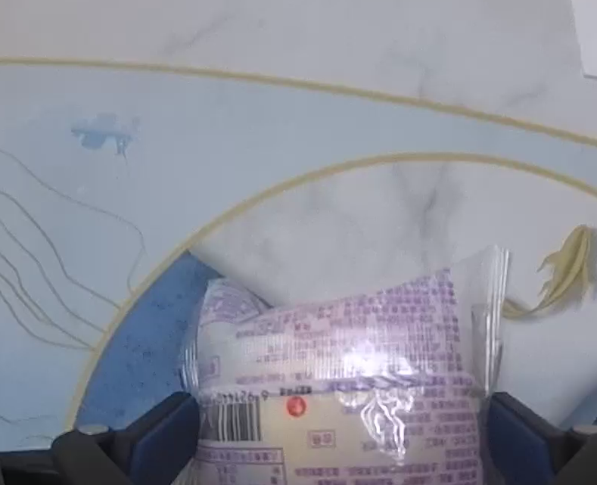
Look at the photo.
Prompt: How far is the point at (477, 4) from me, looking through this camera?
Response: About 0.243 meters.

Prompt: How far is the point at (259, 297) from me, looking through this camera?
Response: About 0.187 meters.

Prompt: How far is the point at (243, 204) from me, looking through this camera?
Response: About 0.206 meters.

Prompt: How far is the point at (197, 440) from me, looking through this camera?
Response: About 0.123 meters.

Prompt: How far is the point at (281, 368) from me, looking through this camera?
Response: About 0.123 meters.

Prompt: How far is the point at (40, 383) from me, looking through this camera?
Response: About 0.183 meters.

